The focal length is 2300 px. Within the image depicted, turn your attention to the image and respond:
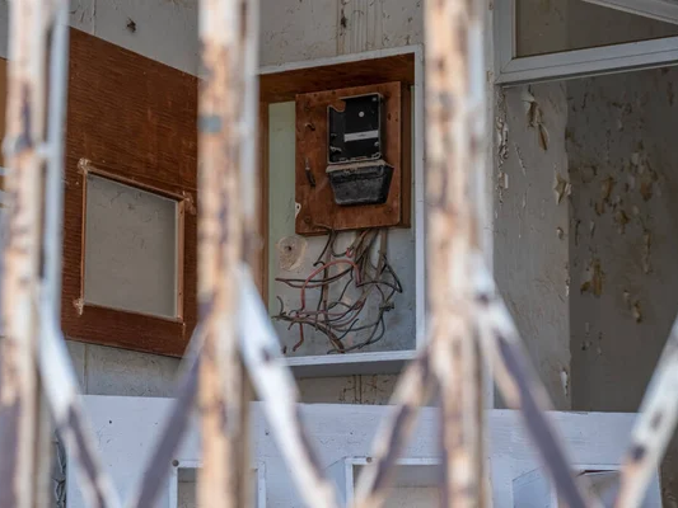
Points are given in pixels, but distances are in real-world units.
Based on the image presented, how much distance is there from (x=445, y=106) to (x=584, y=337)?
24.4ft

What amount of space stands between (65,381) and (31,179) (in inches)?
12.6

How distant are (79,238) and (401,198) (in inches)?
69.8

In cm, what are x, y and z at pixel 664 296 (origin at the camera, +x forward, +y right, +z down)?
(1222, 173, 23)

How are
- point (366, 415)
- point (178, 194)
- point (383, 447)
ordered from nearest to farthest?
point (383, 447) → point (366, 415) → point (178, 194)

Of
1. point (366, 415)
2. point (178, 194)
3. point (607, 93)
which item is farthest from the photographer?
point (607, 93)

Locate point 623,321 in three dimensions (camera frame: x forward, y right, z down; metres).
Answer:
(11.25, 1.39, 0.33)

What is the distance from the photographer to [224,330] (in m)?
2.84

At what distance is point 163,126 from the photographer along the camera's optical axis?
356 inches

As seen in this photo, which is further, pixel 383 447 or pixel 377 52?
pixel 377 52

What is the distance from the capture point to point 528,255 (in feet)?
30.2

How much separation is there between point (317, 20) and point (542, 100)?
1.03 meters

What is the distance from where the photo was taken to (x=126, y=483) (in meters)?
6.45

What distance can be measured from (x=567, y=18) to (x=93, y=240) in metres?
2.12

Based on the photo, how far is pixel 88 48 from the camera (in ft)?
27.7

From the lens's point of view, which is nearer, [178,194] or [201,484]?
[201,484]

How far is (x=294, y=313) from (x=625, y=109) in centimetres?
270

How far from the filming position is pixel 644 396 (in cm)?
1147

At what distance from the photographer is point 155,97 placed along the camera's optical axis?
900 centimetres

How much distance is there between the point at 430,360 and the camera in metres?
2.67

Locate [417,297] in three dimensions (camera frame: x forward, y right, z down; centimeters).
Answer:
(874, 30, 17)

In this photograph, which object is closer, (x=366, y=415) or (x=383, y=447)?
(x=383, y=447)

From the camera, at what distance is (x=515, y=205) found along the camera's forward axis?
29.7 ft
